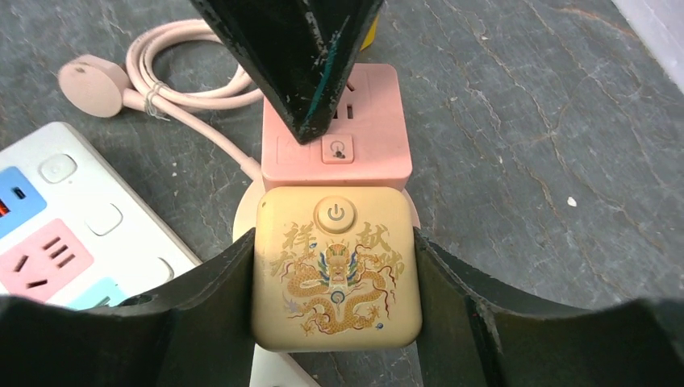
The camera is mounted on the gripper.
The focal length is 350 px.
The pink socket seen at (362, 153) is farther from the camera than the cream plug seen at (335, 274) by 0.022 m.
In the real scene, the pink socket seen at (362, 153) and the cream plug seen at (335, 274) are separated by 0.049 m, point to point.
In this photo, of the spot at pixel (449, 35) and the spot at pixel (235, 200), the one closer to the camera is the spot at pixel (235, 200).
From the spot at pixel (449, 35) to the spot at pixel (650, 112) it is 0.174 m.
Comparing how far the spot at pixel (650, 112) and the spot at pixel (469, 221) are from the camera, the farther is the spot at pixel (650, 112).
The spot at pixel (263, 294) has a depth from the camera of 0.111 m.
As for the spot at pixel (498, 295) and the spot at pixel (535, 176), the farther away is the spot at pixel (535, 176).
